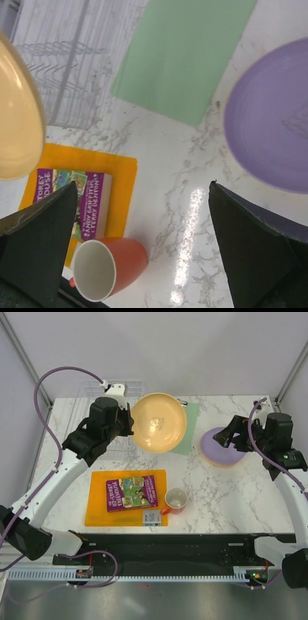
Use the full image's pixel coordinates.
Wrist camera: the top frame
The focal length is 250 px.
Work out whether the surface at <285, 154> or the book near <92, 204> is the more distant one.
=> book near <92, 204>
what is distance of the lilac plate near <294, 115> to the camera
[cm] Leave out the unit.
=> 33.9
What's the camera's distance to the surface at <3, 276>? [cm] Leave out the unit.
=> 7.1
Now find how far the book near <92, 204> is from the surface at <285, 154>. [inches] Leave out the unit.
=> 13.0
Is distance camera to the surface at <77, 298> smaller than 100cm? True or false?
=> true
